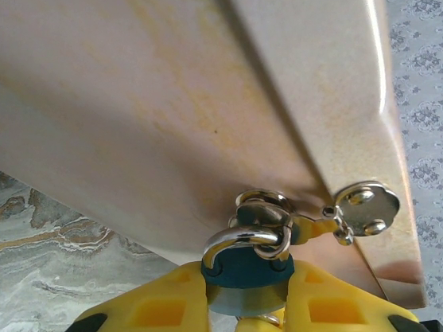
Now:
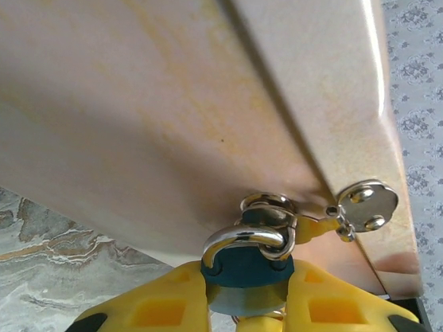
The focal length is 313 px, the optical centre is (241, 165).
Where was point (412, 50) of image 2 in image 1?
[424, 40]
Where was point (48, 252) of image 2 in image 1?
[60, 239]
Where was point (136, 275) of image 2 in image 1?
[147, 264]
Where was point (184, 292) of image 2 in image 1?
on the gripper
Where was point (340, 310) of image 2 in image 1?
on the gripper
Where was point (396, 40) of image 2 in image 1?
[407, 30]
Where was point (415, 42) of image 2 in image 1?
[427, 32]
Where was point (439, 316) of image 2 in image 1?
out of view
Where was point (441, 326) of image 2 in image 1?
out of view
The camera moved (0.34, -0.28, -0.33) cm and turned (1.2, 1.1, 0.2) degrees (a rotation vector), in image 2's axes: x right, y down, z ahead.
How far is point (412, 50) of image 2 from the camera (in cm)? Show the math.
Same point in image 1: (424, 40)
Lens distortion: small
Corrected for the turn = (424, 40) rotated by (-1.2, -1.1, -0.2) degrees = (414, 48)
Shift in x = 414 - 412 = 2 px, too small to triangulate
Depth ≈ 65.5 cm
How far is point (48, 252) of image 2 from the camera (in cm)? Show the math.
Same point in image 1: (60, 239)
Lens distortion: small
Corrected for the turn = (60, 239) rotated by (-1.2, -1.1, -0.2) degrees = (51, 248)
Shift in y = 248 - 252 = -4 px, too small to triangulate
Depth ≈ 13.1 cm
